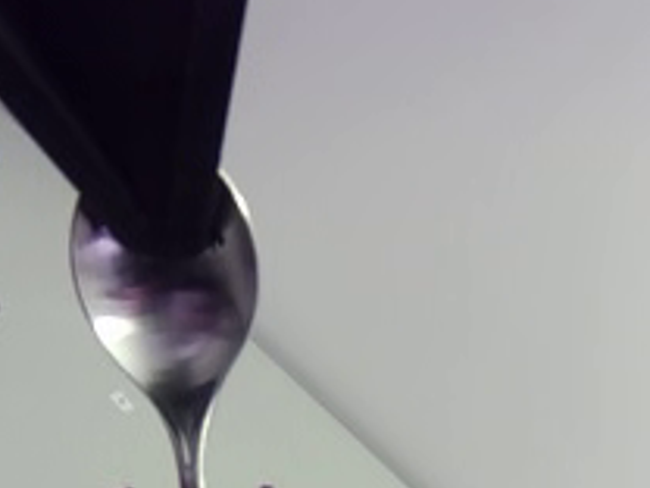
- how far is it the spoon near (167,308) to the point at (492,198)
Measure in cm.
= 62.5
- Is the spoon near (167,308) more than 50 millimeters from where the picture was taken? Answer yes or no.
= Yes
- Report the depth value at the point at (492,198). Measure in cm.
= 70.1
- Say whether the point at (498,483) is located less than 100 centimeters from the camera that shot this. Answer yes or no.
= Yes
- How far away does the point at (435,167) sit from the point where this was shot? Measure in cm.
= 71.4
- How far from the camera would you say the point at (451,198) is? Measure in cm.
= 71.2
